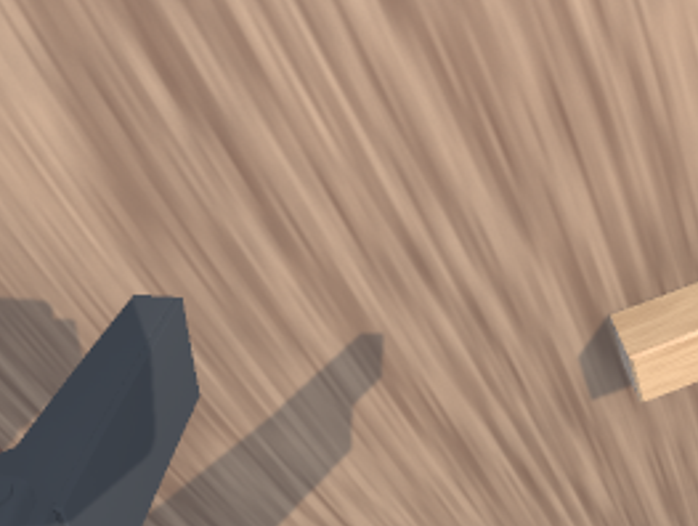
Query: Is it the case that the spot at pixel column 386, row 434 lies farther from the camera than the spot at pixel column 513, row 195? Answer in JSON.
Result: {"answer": true}
Query: What's the depth of the spot at pixel column 609, row 474 in this frame in inches? No need to be exact. Answer in JSON.
Result: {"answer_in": 14}
Query: Distance from camera: which is greater, the spot at pixel column 330, row 49 or the spot at pixel column 184, row 266? Answer in JSON.
Result: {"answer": "spot at pixel column 184, row 266"}
Query: How far away does the spot at pixel column 473, row 49 sit from the point where this was shot in inches? No need to be exact. Answer in JSON.
Result: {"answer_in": 9}
Query: Camera distance of the spot at pixel column 311, row 442 in inches? No need to be exact. Answer in JSON.
Result: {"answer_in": 13}
Query: Based on this photo, what's the distance between the spot at pixel column 513, row 195 and the spot at pixel column 386, row 434 in inches? No need to be exact. Answer in JSON.
Result: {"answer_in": 5}
